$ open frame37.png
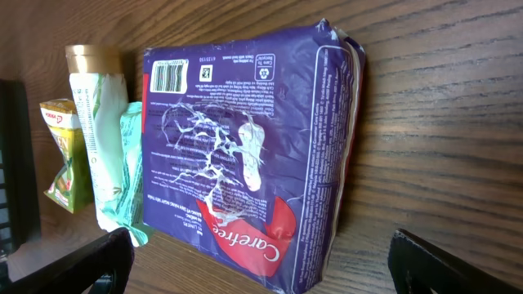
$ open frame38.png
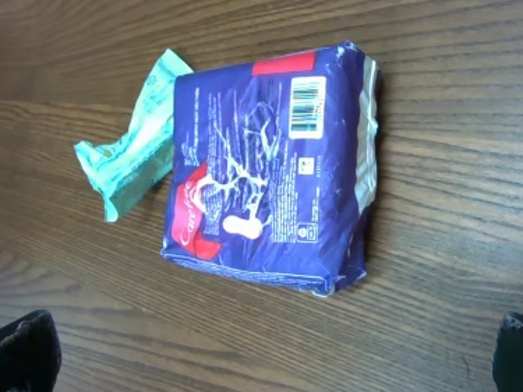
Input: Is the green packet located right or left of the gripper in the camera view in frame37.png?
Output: left
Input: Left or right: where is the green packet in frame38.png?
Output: left
